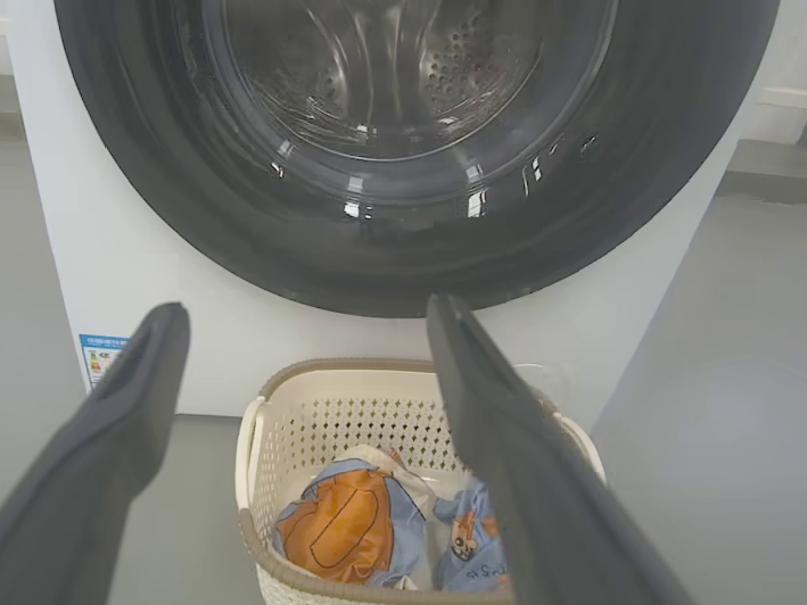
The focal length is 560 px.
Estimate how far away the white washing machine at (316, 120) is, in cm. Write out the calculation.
Real span: about 55.0 cm
Opposite edges: (25, 120), (734, 120)
Span in the image = 734 - 25 = 709 px
Depth = focal length * real span / span in the image = 560 * 55.0 / 709 = 43.4 cm
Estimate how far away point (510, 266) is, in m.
0.476
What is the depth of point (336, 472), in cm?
53.2
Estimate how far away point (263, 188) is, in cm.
47.1
